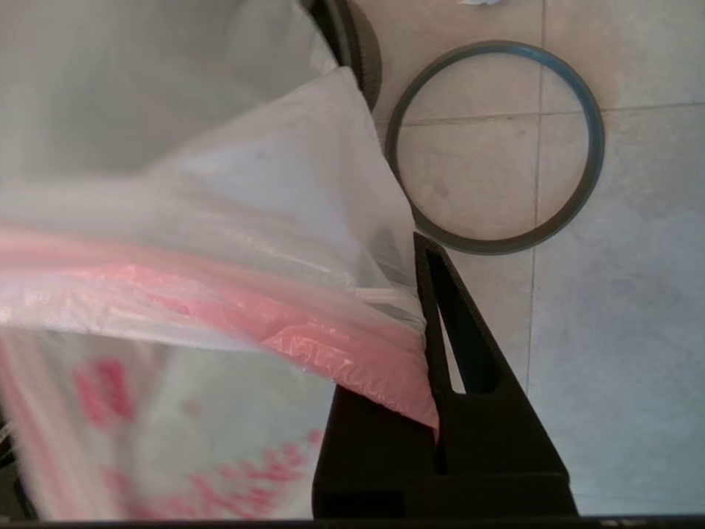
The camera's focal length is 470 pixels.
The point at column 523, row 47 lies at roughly 51.7 cm from the camera.
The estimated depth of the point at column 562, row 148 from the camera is 55.5 cm.
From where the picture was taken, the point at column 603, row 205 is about 56.9 cm away.
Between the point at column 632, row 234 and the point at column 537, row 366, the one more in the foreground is the point at column 632, row 234.
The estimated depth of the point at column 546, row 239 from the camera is 58.8 cm.
